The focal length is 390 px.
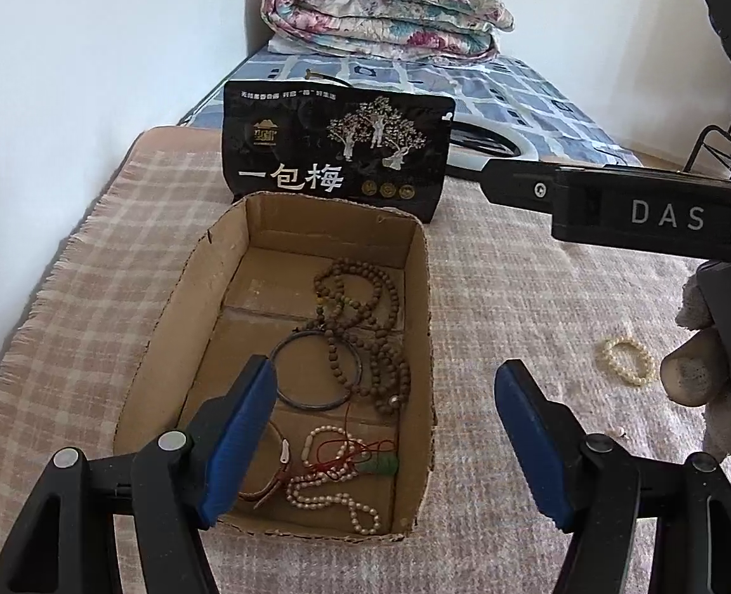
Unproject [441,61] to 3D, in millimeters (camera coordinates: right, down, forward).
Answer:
(221, -693, 991)

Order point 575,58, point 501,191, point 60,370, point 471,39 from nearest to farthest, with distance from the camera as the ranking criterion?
point 501,191, point 60,370, point 471,39, point 575,58

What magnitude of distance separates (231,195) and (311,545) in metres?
0.369

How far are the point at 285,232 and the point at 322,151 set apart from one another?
94 mm

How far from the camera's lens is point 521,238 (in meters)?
0.426

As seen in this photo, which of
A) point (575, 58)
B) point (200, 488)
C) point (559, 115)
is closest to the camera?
point (200, 488)

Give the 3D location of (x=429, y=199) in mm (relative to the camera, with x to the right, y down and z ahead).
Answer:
(67, -102, 398)

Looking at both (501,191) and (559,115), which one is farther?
(559,115)

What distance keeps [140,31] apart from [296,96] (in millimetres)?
331

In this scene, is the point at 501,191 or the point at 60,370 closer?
the point at 501,191

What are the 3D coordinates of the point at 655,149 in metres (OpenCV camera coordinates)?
(1.612, -0.786, 1.619)

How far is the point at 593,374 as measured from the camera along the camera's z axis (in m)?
0.303

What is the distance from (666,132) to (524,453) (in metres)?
2.342

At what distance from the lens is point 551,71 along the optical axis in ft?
4.540

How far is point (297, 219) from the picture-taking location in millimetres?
343

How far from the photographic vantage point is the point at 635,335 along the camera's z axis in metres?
0.338

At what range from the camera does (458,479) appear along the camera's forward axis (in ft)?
0.791

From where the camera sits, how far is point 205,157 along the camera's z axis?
1.573 feet

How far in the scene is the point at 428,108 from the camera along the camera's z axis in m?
0.342

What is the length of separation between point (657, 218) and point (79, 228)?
0.518m

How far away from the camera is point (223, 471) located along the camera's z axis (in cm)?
7.7

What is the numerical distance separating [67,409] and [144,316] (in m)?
0.108

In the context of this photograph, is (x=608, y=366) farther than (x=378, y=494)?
Yes
